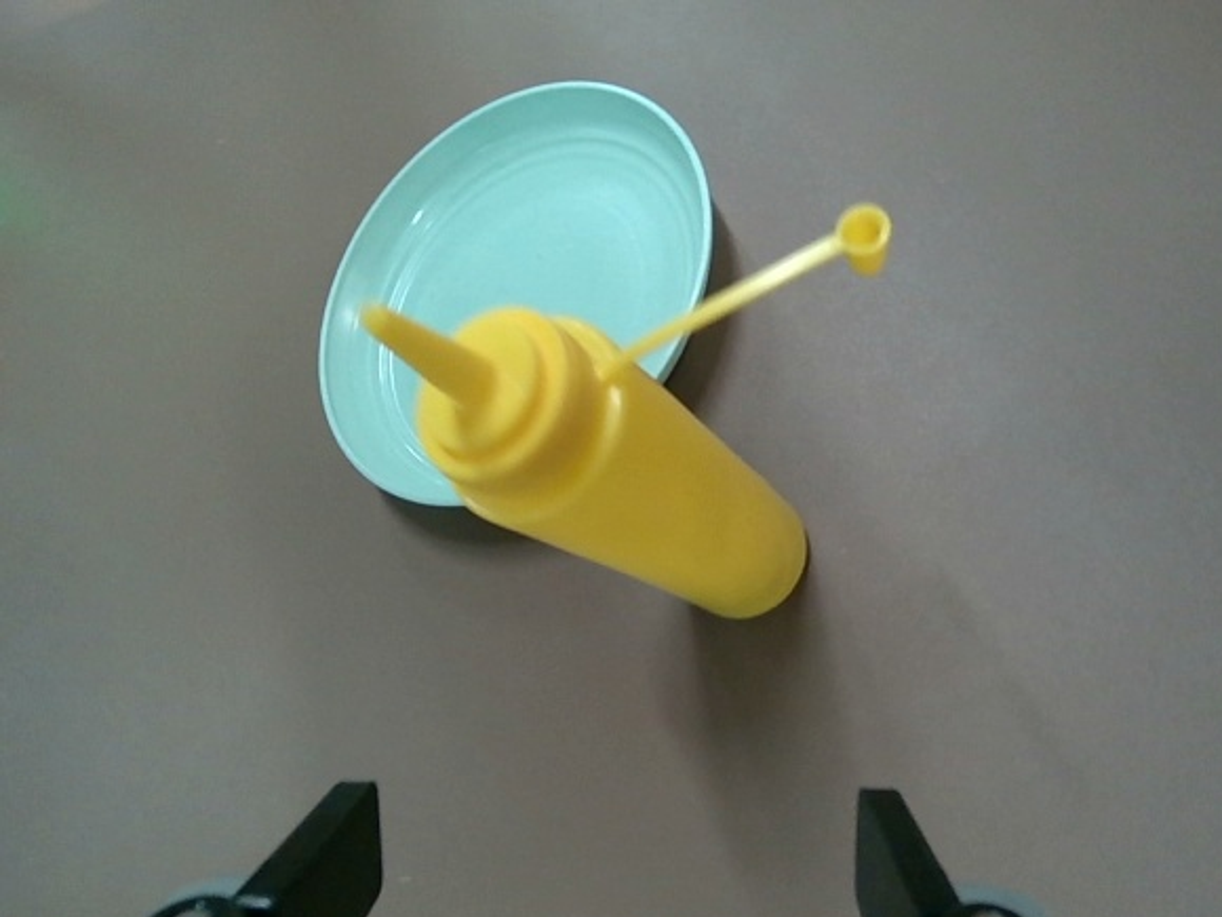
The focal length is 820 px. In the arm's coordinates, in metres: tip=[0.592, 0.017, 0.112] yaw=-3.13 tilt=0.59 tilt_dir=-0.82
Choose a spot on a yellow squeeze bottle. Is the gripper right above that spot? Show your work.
Yellow squeeze bottle: at (555, 437)
Where the gripper would land: (789, 789)
Gap right in the image ≈ 0.001 m
Gap up in the image ≈ 0.068 m
Image right, in the arm's axes = (cos(yaw), sin(yaw)) = (cos(-3.13), sin(-3.13)) = (-1.000, -0.012)
Image up, in the arm's axes = (-sin(yaw), cos(yaw)) = (0.012, -1.000)
Move = gap right × image right + gap up × image up = 0.001 × (-1.000, -0.012) + 0.068 × (0.012, -1.000) = (0.000, -0.068) m
Target = tip + move = (0.592, 0.017) + (0.000, -0.068) = (0.592, -0.051) m
Length of the move = √(0.000² + (-0.068)²) = 0.068 m
Lined up (within 0.02 m)? 0.068 ≥ 0.02, so no
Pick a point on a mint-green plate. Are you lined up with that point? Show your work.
Mint-green plate: at (559, 201)
Where the gripper would land: (789, 789)
Gap right in the image ≈ -0.093 m
Gap up in the image ≈ 0.255 m
Image right, in the arm's axes = (cos(yaw), sin(yaw)) = (cos(-3.13), sin(-3.13)) = (-1.000, -0.012)
Image up, in the arm's axes = (-sin(yaw), cos(yaw)) = (0.012, -1.000)
Move = gap right × image right + gap up × image up = -0.093 × (-1.000, -0.012) + 0.255 × (0.012, -1.000) = (0.096, -0.254) m
Target = tip + move = (0.592, 0.017) + (0.096, -0.254) = (0.688, -0.237) m
Length of the move = √(0.096² + (-0.254)²) = 0.272 m
Lined up (within 0.02 m)? 0.272 ≥ 0.02, so no
